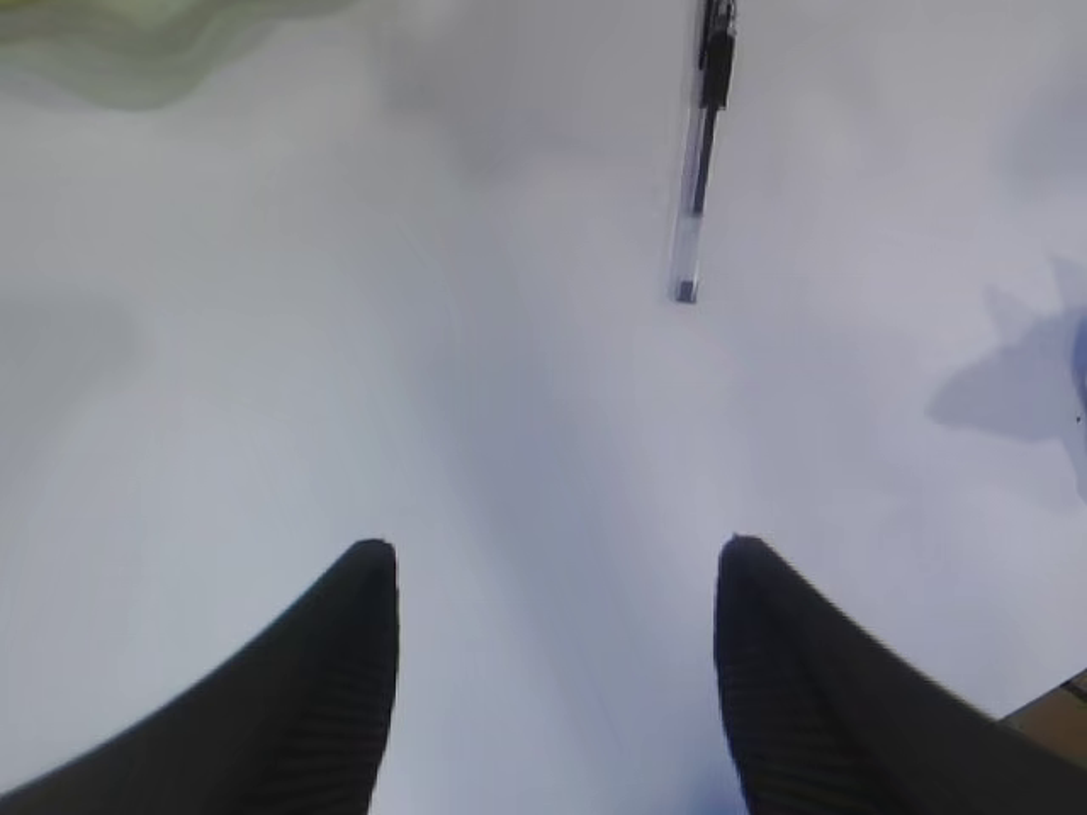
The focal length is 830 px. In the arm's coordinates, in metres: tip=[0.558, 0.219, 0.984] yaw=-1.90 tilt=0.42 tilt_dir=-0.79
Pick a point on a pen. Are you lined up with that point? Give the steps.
Pen: pixel (704, 118)
Where the gripper would land: (446, 466)
Offset right in the image: about 0.105 m
Offset up in the image: about 0.142 m
Image right, in the arm's axes = (cos(yaw), sin(yaw)) = (cos(-1.90), sin(-1.90)) = (-0.323, -0.946)
Image up, in the arm's axes = (-sin(yaw), cos(yaw)) = (0.946, -0.323)
Move = offset right * image right + offset up * image up = 0.105 * (-0.323, -0.946) + 0.142 * (0.946, -0.323) = (0.100, -0.145) m
New position = tip + move = (0.558, 0.219) + (0.100, -0.145) = (0.658, 0.074) m
Length of the move = sqrt(0.100^2 + (-0.145)^2) = 0.176 m
Lined up (within 0.02 m)? 0.176 >= 0.02, so no
